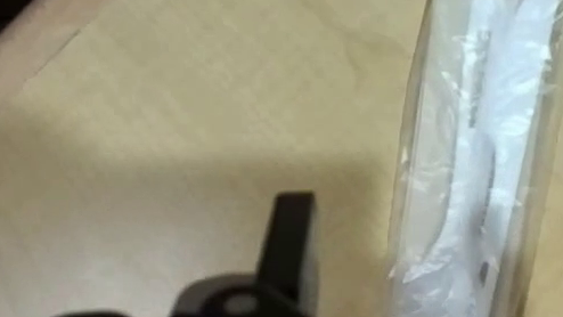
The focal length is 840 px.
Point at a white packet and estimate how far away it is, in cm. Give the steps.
Pixel: (480, 167)
Endpoints: (400, 145), (548, 169)
Apparent size = √((548 - 400)² + (169 - 145)²) = 150 px
Physical size ≈ 5.7 cm
Distance = focal length × physical size / apparent size = 840 × 5.7 / 150 = 31.9 cm
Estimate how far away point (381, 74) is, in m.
0.316
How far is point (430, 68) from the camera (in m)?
0.313
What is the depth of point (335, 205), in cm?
32.8
